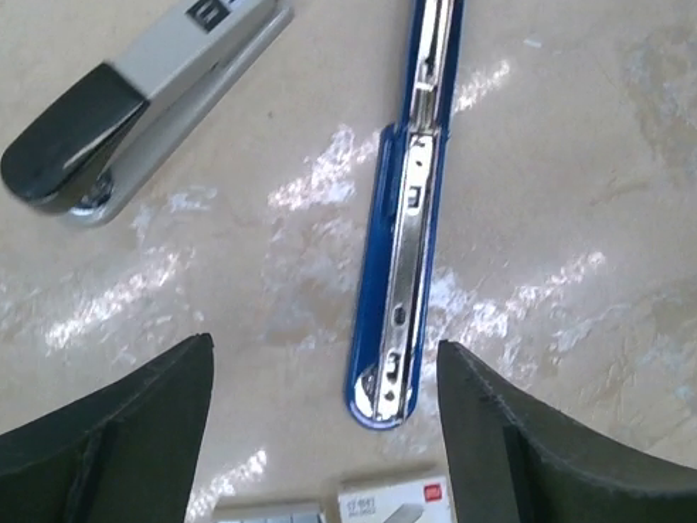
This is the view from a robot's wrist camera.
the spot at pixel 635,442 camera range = 29.3 cm
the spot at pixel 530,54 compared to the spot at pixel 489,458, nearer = the spot at pixel 489,458
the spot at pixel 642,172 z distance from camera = 28.8 cm
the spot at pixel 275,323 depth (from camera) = 28.0 cm
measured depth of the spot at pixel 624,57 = 28.4 cm
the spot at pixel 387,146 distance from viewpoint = 26.4 cm
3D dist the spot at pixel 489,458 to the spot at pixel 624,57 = 26.6 cm
